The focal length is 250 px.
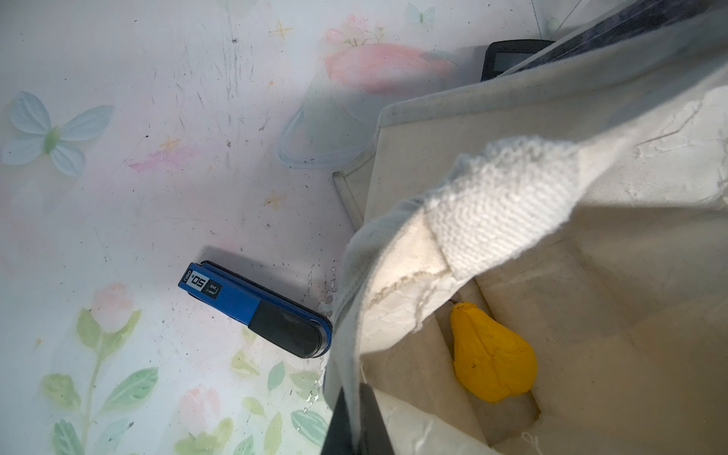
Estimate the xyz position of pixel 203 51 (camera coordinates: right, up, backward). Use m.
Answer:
(-0.187, 0.218, -0.312)

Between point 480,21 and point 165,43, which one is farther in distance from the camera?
point 480,21

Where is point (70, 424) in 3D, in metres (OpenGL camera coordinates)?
(-0.269, -0.158, -0.238)

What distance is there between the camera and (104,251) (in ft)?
0.88

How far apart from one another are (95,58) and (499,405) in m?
0.56

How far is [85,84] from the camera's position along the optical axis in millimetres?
300

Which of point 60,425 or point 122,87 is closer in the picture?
point 60,425

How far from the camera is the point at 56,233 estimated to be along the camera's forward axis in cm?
26.8

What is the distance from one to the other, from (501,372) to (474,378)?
0.02 m

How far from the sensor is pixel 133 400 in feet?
0.80

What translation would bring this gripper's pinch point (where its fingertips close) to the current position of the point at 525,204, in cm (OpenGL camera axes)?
(3.8, 5.9, 3.7)

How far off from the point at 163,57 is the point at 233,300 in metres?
0.30

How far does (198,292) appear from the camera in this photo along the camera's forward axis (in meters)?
0.23

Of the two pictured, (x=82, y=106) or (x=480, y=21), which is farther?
(x=480, y=21)

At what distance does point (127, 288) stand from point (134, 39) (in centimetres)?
28.2

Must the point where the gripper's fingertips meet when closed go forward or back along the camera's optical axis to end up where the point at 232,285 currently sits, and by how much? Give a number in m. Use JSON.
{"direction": "forward", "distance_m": 0.133}

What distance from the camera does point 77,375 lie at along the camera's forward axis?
0.25 meters

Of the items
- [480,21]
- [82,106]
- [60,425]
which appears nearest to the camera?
[60,425]

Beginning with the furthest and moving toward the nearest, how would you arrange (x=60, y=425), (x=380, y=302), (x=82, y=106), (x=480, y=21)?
(x=480, y=21) → (x=82, y=106) → (x=60, y=425) → (x=380, y=302)

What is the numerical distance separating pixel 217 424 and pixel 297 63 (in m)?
0.38

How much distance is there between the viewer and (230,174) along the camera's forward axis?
28.8cm

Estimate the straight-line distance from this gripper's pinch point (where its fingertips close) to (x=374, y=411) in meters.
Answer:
0.02

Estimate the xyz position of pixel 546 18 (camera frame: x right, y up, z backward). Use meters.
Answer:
(0.270, 0.297, -0.362)

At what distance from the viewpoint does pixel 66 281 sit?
261 mm

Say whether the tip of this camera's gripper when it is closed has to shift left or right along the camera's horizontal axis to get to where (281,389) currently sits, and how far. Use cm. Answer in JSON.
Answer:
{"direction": "left", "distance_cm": 7.3}

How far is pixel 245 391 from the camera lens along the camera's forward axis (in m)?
0.25

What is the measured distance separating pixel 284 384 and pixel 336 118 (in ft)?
0.92
